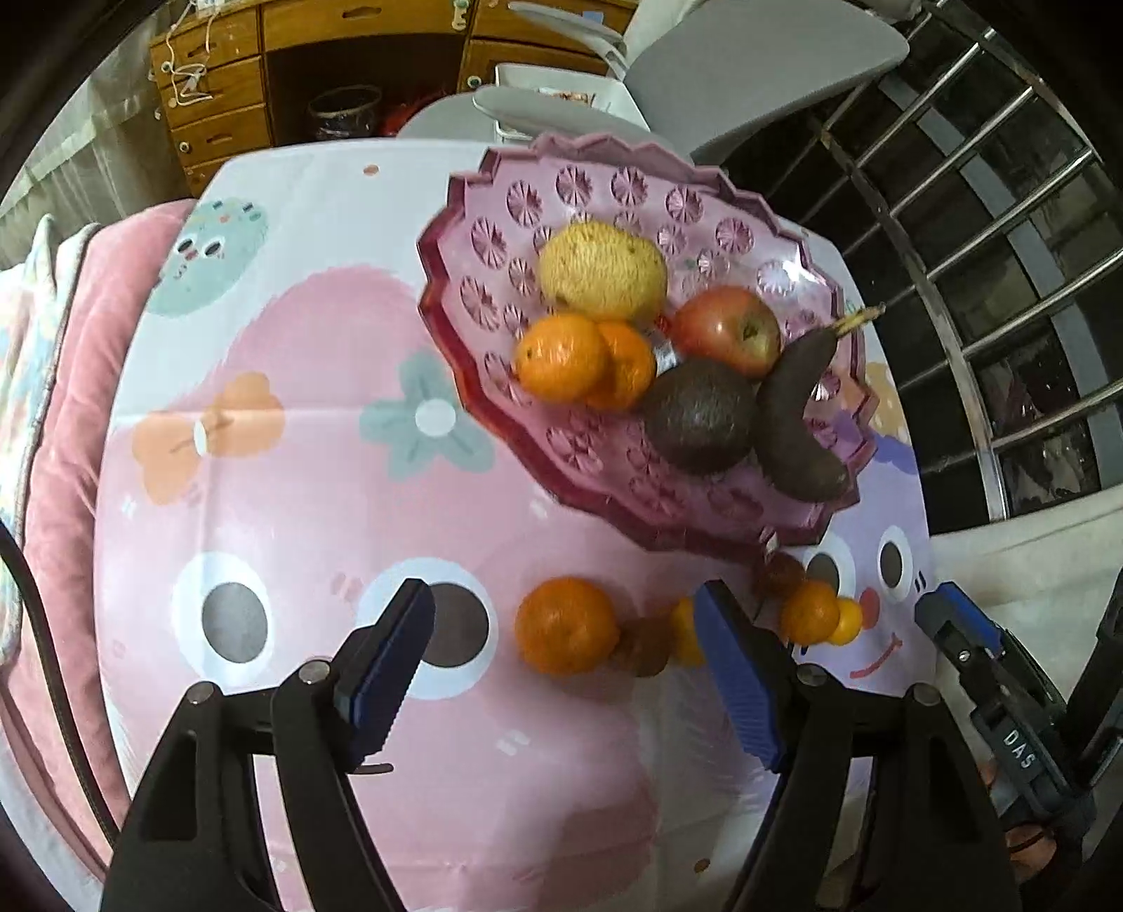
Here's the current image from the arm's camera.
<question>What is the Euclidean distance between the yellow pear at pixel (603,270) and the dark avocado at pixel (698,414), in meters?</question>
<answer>0.084</answer>
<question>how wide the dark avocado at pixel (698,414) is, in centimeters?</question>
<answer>5.2</answer>
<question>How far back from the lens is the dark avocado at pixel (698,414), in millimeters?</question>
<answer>174</answer>
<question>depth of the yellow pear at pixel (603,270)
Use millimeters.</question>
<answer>190</answer>
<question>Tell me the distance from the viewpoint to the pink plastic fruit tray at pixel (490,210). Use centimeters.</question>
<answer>19.8</answer>
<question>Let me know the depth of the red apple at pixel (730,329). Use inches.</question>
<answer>8.4</answer>
